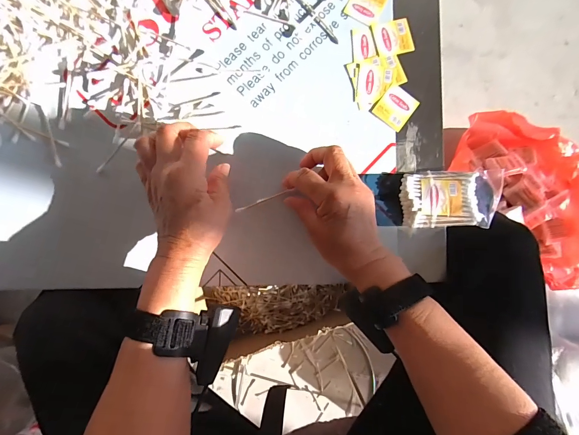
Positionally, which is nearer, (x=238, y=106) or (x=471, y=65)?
(x=238, y=106)

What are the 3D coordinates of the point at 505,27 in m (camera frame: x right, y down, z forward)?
(0.601, -0.527, 0.867)

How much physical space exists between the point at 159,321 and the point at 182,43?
29.4 cm

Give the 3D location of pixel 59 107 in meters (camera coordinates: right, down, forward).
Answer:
(-0.252, -0.121, 0.343)

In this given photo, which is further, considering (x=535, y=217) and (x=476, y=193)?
(x=535, y=217)

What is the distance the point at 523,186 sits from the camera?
0.710 meters

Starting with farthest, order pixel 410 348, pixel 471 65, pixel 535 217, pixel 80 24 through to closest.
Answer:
pixel 471 65
pixel 535 217
pixel 80 24
pixel 410 348

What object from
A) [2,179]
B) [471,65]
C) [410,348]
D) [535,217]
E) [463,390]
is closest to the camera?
[463,390]

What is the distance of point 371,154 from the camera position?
0.361 meters

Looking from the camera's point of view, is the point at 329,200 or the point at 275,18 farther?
the point at 275,18

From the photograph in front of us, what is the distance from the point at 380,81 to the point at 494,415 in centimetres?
33.1

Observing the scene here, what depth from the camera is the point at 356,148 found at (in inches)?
14.17

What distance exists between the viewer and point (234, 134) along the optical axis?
1.157 feet

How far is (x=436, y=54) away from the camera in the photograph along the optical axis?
0.366m

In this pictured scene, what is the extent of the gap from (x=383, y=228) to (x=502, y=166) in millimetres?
551

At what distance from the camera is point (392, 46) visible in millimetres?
365

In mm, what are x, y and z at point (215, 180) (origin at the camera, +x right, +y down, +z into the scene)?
(-72, -37, 305)

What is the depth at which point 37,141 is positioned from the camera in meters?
0.341

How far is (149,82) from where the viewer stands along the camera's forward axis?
0.347 metres

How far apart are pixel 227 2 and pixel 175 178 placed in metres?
0.232

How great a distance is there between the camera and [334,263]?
304mm

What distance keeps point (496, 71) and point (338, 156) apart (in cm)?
82.1

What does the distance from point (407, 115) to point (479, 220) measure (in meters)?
0.143
